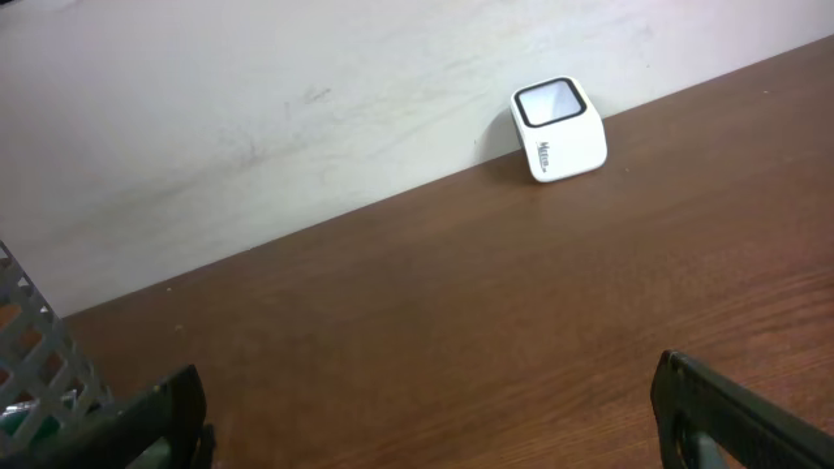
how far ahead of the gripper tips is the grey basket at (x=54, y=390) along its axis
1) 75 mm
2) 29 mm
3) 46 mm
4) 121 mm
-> 4) 121 mm
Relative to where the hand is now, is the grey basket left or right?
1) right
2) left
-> 2) left
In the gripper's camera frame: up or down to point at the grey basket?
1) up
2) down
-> 2) down
